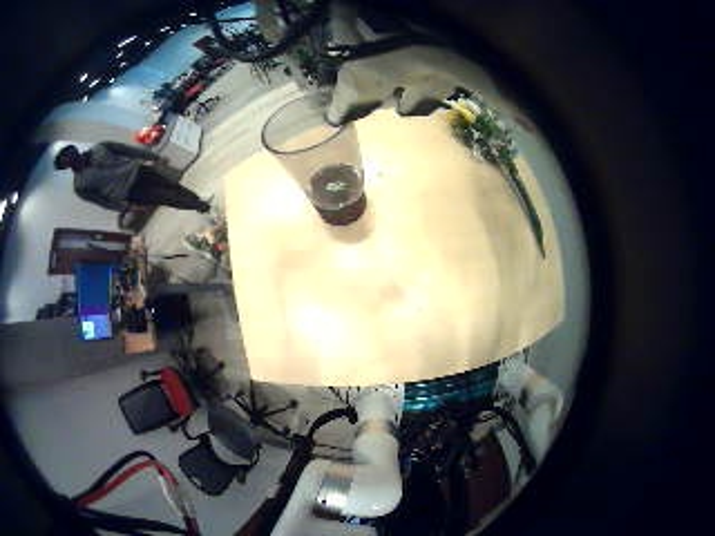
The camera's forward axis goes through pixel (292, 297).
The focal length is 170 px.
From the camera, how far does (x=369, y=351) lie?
1.181ft

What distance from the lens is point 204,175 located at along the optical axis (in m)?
1.626

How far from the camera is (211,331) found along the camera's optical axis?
1.644m

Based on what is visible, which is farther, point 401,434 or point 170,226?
point 170,226

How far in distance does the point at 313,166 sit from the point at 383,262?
0.843ft

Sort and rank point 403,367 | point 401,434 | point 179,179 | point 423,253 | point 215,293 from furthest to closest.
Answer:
point 179,179 → point 215,293 → point 401,434 → point 403,367 → point 423,253

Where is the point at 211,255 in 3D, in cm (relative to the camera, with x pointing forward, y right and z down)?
(123.6, -64.2, -33.2)

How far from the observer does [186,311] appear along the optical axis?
1.741 meters

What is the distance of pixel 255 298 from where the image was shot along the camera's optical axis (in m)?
0.486

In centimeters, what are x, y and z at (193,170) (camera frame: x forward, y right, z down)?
(174.1, -136.1, -175.5)

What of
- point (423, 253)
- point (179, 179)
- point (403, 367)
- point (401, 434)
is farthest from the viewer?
point (179, 179)

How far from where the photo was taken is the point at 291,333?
1.458 feet

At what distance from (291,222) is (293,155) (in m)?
0.277

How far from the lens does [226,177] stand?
0.524m

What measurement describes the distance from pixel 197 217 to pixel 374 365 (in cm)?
213.2

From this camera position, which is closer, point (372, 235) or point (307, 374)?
point (372, 235)

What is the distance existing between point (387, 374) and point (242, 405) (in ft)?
4.910

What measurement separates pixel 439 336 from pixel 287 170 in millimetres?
438

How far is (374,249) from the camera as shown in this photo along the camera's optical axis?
345mm

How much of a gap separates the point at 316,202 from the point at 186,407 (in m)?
1.820

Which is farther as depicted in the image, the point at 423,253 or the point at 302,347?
the point at 302,347

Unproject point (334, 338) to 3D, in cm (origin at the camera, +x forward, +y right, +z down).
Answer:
(39.6, 10.4, 10.1)

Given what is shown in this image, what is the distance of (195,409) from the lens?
1.214 meters
